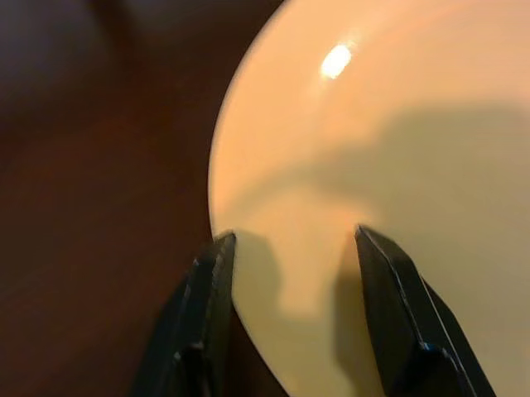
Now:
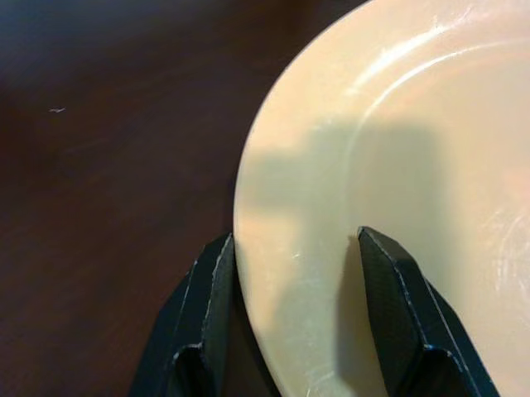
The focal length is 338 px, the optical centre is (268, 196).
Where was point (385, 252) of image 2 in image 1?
on the gripper
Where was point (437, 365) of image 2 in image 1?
on the gripper
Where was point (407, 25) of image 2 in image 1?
out of view
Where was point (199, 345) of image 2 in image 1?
on the gripper
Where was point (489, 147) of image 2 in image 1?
out of view
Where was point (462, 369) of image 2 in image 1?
on the gripper
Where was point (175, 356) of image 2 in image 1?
on the gripper
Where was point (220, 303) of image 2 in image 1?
on the gripper
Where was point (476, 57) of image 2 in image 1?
out of view
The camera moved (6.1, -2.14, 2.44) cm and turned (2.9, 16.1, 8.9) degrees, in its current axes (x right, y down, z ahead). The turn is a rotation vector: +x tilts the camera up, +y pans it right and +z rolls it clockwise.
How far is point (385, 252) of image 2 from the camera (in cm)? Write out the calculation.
In image 1: it moves with the camera, so can't triangulate
Estimated depth ≈ 8.8 cm
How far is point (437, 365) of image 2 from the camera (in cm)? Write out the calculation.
In image 1: it moves with the camera, so can't triangulate
Estimated depth ≈ 6.8 cm
